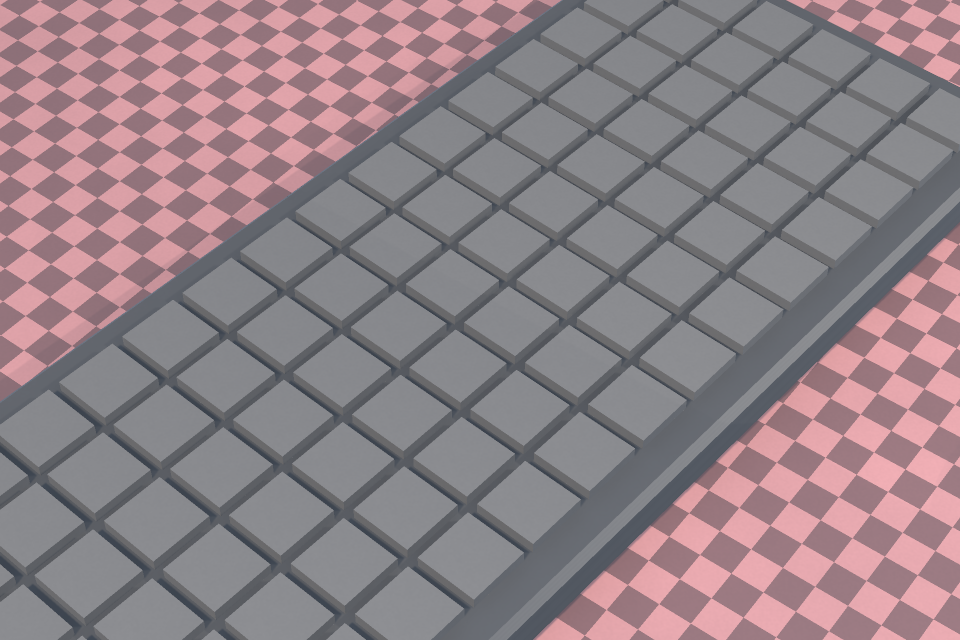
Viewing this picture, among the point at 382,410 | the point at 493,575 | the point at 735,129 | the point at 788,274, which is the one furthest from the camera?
the point at 735,129

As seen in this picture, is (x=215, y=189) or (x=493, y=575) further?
(x=215, y=189)

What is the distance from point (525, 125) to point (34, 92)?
0.467ft

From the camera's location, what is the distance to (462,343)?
1.417ft

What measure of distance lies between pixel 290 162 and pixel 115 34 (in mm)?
78

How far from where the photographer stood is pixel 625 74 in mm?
499

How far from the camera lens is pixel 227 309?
1.440ft

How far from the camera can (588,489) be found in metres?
0.403

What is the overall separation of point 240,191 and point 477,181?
0.220 ft

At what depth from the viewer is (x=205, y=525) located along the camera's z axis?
0.398 m

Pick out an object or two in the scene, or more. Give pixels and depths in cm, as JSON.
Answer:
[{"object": "keyboard", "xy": [479, 337], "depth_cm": 43.6}]

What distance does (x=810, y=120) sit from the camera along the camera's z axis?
486 millimetres

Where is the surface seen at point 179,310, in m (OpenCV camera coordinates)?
(-0.072, -0.002, 0.439)

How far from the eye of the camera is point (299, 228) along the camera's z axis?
0.458m

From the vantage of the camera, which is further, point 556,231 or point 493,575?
point 556,231

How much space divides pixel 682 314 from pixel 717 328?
1.1 centimetres

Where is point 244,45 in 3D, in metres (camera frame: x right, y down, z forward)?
(-0.068, -0.080, 0.533)

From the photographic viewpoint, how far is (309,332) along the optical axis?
434 millimetres
